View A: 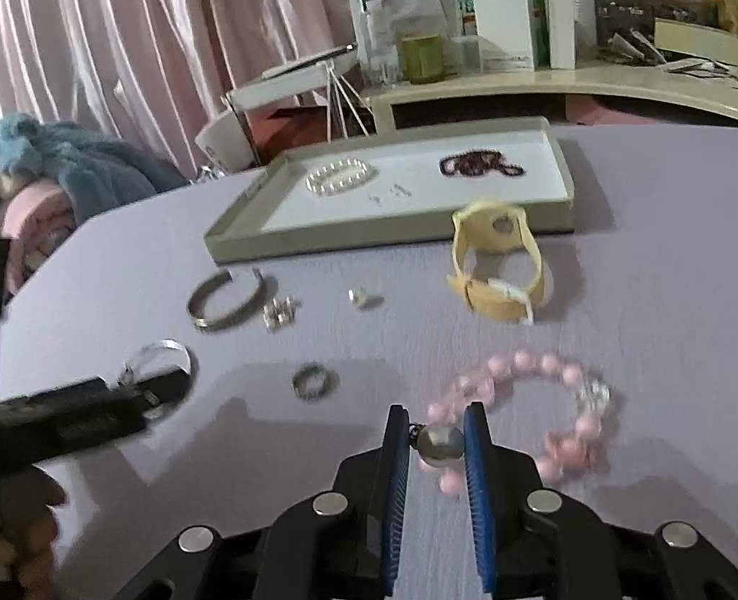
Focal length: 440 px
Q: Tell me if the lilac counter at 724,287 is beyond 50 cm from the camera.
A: Nope
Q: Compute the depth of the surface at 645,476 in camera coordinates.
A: 14.4 cm
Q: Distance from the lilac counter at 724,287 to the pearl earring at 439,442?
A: 21.8 cm
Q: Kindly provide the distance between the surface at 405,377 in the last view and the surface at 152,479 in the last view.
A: 15.4 cm
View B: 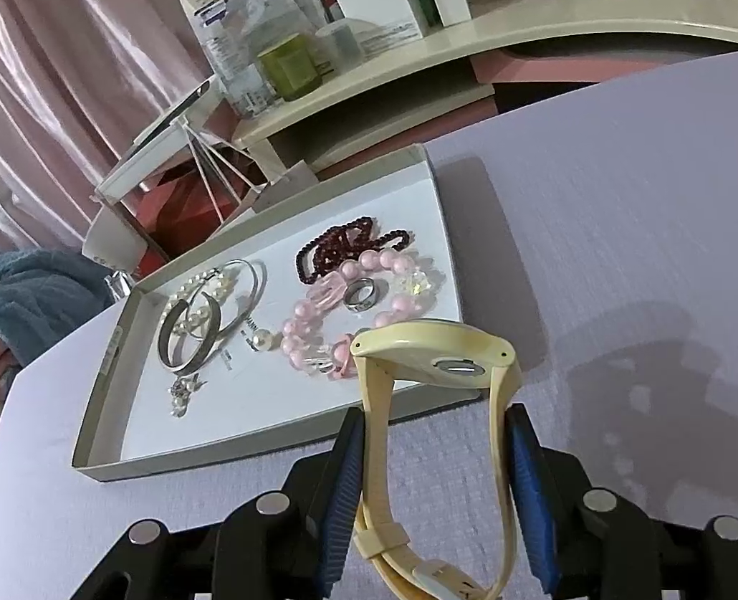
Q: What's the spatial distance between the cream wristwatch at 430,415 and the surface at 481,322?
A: 5.2 cm
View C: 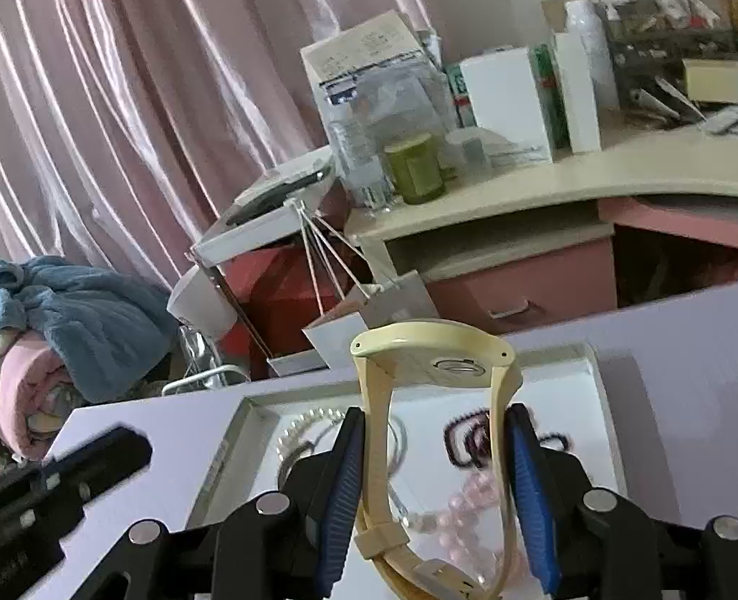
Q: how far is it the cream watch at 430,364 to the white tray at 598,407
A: 19.5 cm
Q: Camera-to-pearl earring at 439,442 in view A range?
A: 11.7 cm
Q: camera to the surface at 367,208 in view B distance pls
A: 31.1 cm
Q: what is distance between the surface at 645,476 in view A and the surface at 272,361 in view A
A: 20.8 cm
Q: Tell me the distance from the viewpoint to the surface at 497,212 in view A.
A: 25.8 cm
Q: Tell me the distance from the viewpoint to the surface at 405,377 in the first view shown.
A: 22.4 cm
